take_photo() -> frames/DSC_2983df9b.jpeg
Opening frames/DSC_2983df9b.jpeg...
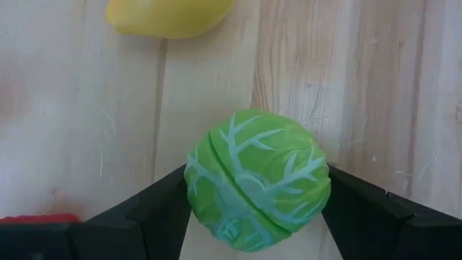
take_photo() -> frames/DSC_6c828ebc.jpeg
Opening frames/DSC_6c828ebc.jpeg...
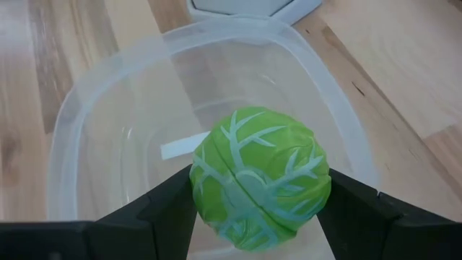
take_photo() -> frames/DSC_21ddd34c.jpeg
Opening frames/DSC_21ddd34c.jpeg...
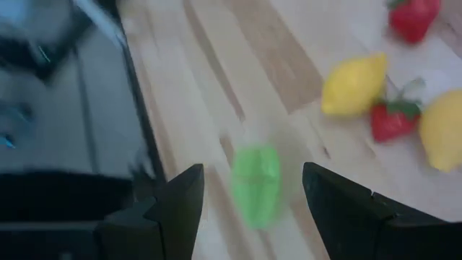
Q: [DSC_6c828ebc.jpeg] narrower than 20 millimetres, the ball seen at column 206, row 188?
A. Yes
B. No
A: B. No
